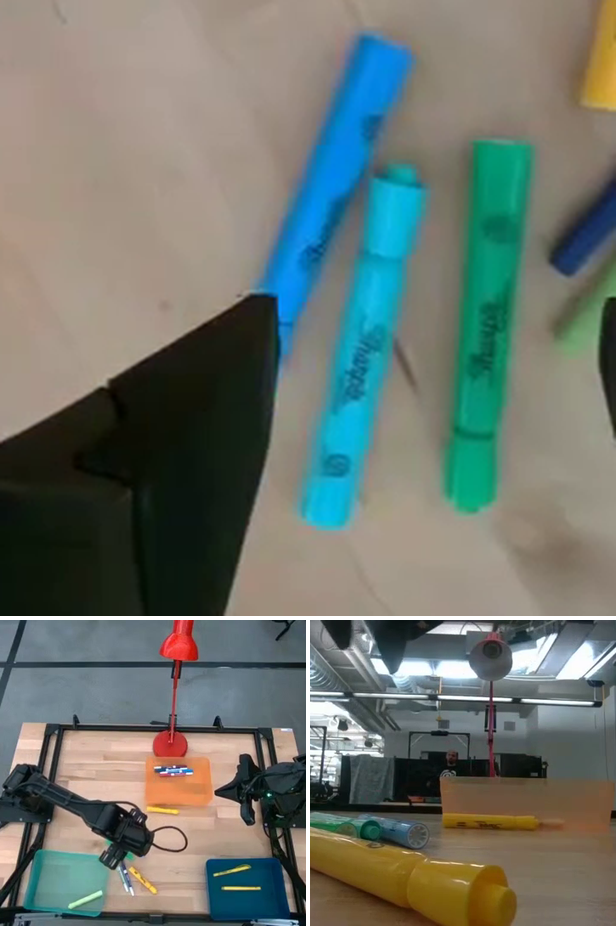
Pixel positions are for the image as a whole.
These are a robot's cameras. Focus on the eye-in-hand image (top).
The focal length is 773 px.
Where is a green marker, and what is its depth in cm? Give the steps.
Pixel: (491, 329)
Edges: (469, 509), (504, 140)
Span in the image = √((504 - 469)² + (509 - 140)²) = 371 px
Actual span ≈ 11.9 cm
Depth = focal length · actual span / span in the image = 773 · 11.9 / 371 = 24.8 cm
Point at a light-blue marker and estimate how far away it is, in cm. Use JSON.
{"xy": [365, 348], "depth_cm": 24.1}
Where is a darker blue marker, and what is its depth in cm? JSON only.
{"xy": [329, 193], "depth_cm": 23.5}
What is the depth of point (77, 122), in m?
0.253
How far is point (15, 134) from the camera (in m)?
0.254
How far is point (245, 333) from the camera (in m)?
0.091
